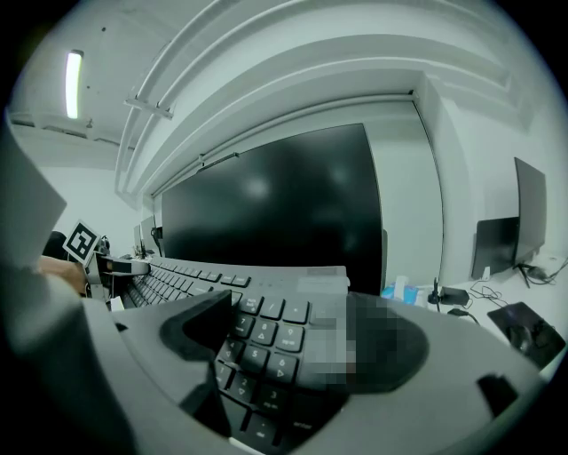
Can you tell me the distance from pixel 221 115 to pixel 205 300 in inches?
45.73

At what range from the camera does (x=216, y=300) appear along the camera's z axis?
0.228ft

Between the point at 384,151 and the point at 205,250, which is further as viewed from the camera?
the point at 384,151

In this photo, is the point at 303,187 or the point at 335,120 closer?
the point at 303,187

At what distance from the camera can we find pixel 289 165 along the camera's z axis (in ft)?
0.607

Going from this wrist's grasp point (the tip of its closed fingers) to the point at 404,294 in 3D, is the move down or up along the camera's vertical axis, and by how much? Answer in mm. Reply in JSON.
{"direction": "down", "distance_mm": 133}

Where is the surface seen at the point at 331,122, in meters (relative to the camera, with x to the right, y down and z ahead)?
(0.279, -0.639, 0.675)

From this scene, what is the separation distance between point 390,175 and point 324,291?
2.580ft

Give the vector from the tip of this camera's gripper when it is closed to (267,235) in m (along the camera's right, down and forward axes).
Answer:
(-0.021, -0.040, 0.094)

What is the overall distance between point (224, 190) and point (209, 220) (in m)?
0.069

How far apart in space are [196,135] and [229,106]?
38.5 cm

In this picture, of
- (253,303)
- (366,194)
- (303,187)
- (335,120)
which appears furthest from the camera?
(335,120)

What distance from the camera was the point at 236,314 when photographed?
85 millimetres

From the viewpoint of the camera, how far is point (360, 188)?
153 millimetres

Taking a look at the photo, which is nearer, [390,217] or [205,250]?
[205,250]

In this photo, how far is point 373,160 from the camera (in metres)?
0.146

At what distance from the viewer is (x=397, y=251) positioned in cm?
58.9

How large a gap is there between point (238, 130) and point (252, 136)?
13.1 cm

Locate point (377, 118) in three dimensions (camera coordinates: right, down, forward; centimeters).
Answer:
(53.8, -63.4, 56.5)

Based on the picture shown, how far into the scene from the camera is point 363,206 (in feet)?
0.501

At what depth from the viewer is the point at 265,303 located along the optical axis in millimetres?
89

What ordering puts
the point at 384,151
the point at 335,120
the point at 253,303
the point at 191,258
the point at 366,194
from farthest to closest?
the point at 335,120 > the point at 384,151 > the point at 191,258 > the point at 366,194 > the point at 253,303

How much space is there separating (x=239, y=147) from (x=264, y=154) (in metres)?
0.980

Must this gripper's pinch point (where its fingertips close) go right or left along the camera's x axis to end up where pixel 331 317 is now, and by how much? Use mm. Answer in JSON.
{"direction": "right", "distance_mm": 36}

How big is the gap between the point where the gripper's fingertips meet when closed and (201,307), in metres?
0.062

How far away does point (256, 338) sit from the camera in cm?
6.8

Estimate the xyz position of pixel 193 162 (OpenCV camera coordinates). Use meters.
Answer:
(-0.991, -0.689, 1.183)
